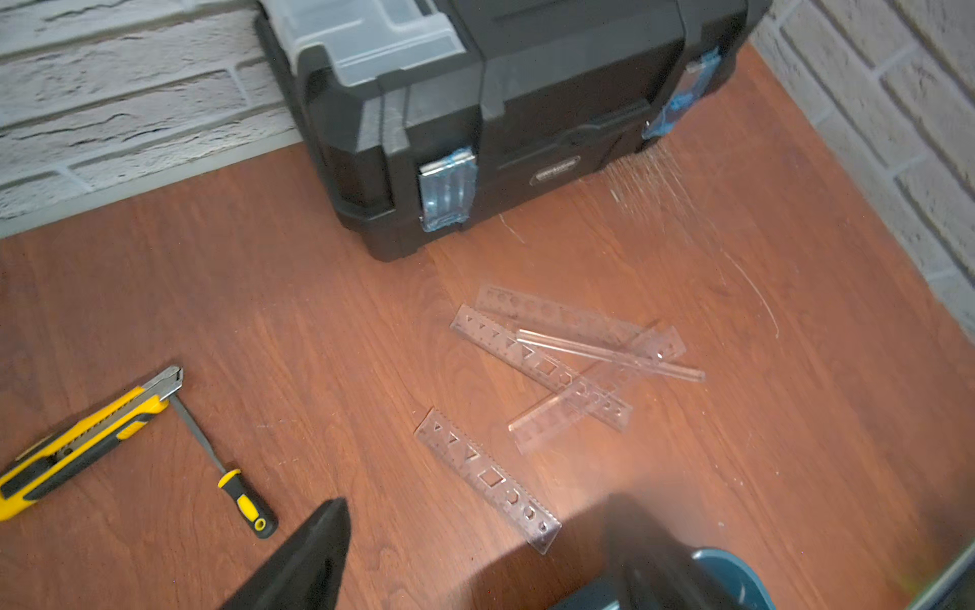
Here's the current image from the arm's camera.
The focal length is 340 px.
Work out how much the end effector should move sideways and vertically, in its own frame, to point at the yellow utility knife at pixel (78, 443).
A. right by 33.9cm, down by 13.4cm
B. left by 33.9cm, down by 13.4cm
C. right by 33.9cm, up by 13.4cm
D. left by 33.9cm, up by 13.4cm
B

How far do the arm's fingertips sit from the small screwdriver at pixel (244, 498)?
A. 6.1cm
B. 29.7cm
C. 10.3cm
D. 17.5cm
B

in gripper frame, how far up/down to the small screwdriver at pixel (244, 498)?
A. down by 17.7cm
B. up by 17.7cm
A

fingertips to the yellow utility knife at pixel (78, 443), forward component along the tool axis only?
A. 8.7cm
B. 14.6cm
B

